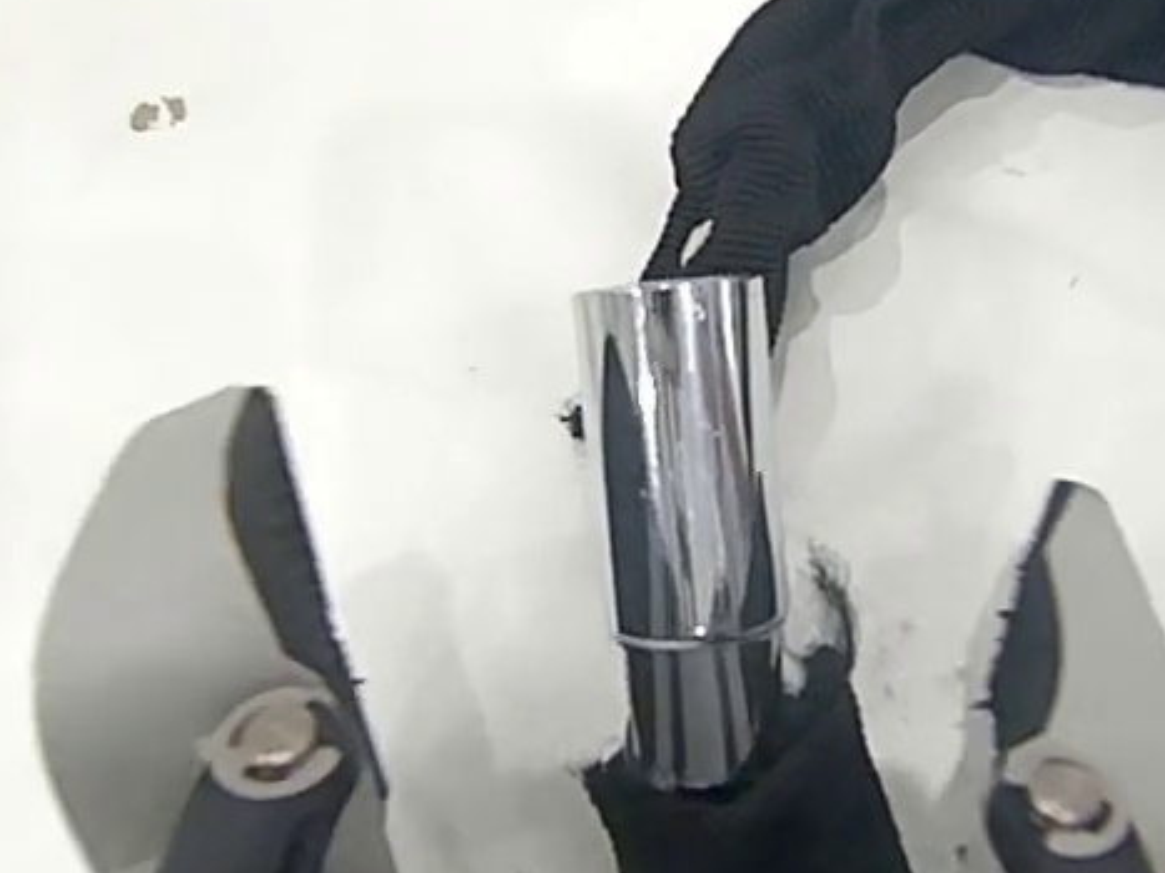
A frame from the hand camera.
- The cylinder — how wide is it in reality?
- about 0.016 metres
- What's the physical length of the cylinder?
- about 0.048 metres
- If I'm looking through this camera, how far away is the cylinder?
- about 0.112 metres
